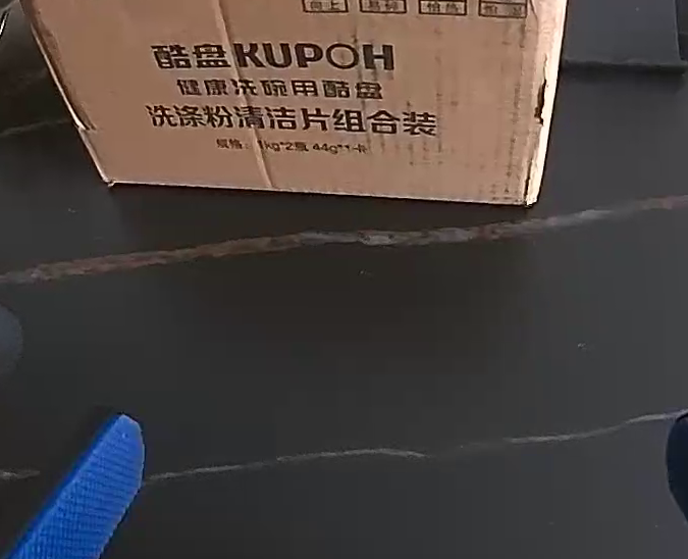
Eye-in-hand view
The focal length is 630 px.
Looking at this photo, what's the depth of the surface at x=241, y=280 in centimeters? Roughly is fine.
29
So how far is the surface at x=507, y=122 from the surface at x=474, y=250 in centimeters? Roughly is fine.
6
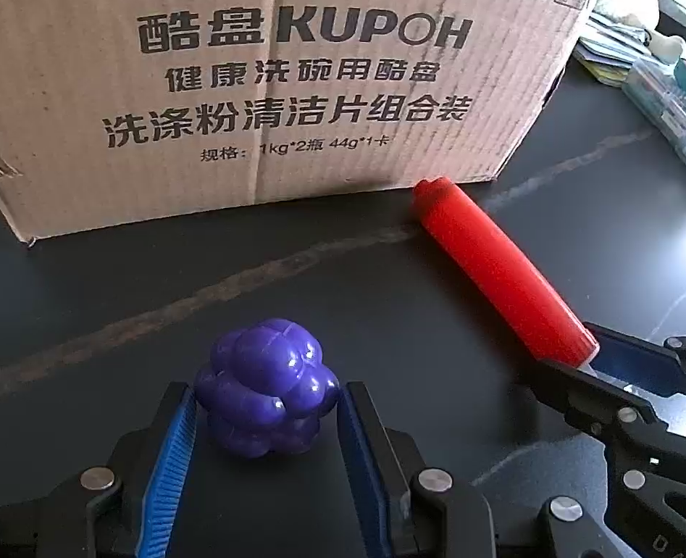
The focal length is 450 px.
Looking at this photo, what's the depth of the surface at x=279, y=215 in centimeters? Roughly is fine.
19
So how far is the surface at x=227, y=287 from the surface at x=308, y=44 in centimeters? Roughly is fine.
9
